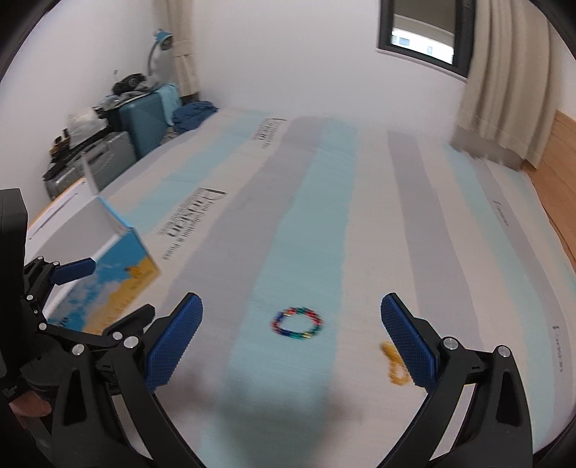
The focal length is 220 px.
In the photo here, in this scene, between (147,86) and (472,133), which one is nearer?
(147,86)

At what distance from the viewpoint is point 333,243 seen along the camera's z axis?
1.498 feet

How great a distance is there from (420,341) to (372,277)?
13.42 inches

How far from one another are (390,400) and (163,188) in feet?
2.489

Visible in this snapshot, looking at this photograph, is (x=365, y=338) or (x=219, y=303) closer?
(x=365, y=338)

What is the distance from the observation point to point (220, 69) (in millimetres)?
909

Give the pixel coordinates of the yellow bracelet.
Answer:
(394,364)

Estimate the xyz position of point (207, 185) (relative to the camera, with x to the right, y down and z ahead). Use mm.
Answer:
(-252, -144, 606)

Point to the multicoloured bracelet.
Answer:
[296, 323]

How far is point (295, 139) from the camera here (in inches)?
32.93

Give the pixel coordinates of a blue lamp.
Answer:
(162,39)

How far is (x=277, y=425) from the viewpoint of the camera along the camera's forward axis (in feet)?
0.690

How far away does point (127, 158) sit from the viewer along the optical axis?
2.497 feet

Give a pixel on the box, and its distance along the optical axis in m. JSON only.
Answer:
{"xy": [104, 266], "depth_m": 0.245}

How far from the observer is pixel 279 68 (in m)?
0.874

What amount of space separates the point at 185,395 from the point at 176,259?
0.261 meters

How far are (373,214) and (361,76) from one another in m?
0.767

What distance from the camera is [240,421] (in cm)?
21.0

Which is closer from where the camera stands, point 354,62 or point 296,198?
point 296,198

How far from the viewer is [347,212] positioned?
1.748 feet

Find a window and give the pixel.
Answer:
[421,32]

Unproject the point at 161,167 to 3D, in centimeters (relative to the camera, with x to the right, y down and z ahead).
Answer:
(-49.3, -25.3, 69.4)

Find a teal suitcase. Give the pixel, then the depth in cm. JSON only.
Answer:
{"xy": [147, 111], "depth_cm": 77.0}
